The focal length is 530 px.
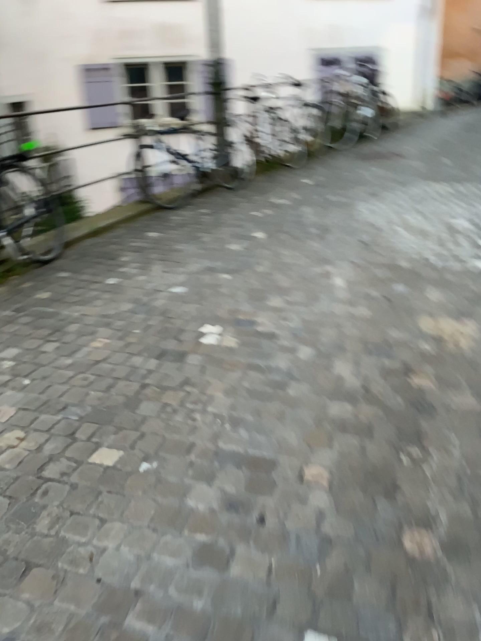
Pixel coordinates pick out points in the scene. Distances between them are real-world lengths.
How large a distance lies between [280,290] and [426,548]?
75.0 inches

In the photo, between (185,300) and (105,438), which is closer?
(105,438)

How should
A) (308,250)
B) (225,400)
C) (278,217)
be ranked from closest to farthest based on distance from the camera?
(225,400) < (308,250) < (278,217)

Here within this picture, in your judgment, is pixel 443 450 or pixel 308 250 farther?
pixel 308 250

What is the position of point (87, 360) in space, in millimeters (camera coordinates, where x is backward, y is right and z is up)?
(-2494, -708, -220)

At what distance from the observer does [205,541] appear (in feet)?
4.92

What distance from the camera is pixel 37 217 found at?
3.92 metres

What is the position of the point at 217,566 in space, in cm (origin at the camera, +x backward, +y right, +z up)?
(-142, -6, -67)

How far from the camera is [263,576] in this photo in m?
1.39

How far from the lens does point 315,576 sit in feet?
4.53

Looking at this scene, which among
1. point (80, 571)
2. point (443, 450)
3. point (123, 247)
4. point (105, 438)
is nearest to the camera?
point (80, 571)

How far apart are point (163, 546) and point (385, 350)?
4.55ft

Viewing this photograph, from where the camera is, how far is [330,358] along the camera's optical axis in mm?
2420

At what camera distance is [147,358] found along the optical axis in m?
2.49

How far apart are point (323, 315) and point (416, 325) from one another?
1.53 feet

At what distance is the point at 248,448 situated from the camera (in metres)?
1.87

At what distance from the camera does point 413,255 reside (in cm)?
358

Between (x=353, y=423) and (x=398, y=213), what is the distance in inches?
119

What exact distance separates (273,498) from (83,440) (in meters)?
0.74

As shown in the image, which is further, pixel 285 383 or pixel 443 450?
pixel 285 383

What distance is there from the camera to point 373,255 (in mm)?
3625

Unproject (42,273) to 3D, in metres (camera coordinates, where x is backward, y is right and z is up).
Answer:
(-3.71, -1.36, 0.28)

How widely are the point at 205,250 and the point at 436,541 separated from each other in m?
2.87
